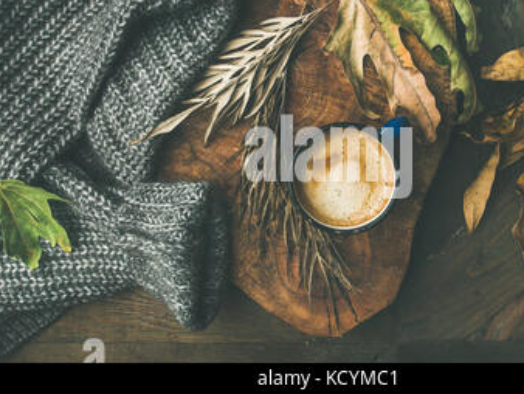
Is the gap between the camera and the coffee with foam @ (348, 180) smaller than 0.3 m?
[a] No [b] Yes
[a]
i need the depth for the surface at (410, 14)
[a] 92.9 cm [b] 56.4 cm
[b]
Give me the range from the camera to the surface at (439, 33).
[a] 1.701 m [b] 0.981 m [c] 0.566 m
[c]
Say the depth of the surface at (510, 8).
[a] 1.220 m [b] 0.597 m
[b]
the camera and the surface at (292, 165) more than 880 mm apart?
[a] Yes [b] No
[b]
